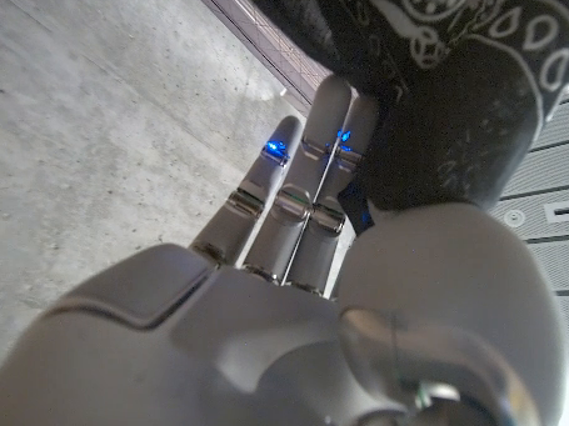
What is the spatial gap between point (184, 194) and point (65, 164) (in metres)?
0.19

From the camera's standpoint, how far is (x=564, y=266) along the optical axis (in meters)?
0.99

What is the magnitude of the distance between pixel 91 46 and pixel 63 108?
122 millimetres

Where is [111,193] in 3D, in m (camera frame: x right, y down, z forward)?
(-0.282, -0.030, 0.494)

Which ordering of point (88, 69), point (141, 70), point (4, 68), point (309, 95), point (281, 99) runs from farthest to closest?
point (281, 99) → point (309, 95) → point (141, 70) → point (88, 69) → point (4, 68)

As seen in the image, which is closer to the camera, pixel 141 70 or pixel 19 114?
pixel 19 114

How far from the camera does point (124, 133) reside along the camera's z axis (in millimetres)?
528

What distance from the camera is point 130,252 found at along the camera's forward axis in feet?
1.64

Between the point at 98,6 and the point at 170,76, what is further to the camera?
the point at 170,76

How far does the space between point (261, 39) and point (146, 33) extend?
22.9cm

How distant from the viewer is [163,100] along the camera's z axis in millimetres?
600

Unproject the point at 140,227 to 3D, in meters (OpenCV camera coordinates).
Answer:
(-0.250, 0.025, 0.520)

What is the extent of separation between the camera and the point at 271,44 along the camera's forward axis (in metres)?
0.65

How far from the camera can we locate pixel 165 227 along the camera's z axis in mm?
555

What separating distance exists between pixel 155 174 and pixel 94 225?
137mm

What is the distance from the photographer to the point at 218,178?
2.212 ft

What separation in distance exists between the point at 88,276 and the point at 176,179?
22.4cm

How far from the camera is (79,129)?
47.5 cm

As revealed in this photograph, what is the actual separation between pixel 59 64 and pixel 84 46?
0.06m

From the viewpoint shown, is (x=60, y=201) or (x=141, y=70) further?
(x=141, y=70)

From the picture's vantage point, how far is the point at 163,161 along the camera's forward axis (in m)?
0.58

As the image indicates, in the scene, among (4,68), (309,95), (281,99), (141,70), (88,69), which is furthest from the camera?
(281,99)

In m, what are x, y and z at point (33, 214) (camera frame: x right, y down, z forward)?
(-0.337, 0.003, 0.415)
